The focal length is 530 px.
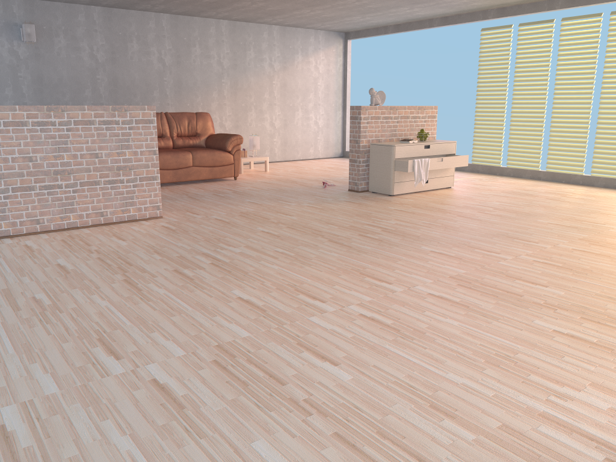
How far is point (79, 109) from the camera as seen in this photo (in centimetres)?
452

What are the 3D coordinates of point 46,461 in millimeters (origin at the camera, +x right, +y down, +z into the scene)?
(-800, 704, 1628)

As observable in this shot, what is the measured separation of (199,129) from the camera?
26.3 feet

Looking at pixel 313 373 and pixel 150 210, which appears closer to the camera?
pixel 313 373

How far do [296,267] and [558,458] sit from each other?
2.15 metres

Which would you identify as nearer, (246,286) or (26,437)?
(26,437)

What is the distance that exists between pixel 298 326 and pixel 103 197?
9.53 ft

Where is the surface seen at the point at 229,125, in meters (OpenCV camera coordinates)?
(-1.39, -1.87, 9.46)

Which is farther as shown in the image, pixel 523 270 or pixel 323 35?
pixel 323 35

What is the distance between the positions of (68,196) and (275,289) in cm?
244

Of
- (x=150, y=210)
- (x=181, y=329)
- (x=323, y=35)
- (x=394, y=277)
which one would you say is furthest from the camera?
(x=323, y=35)

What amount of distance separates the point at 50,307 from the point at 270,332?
125 centimetres

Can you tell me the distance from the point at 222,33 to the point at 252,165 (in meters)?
2.27

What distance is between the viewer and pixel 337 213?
5.39 metres

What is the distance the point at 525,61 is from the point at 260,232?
5.39 meters

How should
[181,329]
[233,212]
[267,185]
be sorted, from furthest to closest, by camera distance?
1. [267,185]
2. [233,212]
3. [181,329]

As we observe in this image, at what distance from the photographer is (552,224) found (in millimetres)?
4907

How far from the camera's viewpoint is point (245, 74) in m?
9.46

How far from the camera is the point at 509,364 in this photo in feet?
7.37

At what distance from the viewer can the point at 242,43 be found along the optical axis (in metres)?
9.32

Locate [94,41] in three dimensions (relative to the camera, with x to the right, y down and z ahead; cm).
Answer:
(-316, -280, 787)

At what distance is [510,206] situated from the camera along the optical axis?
5.79 meters

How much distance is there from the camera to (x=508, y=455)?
5.45 ft
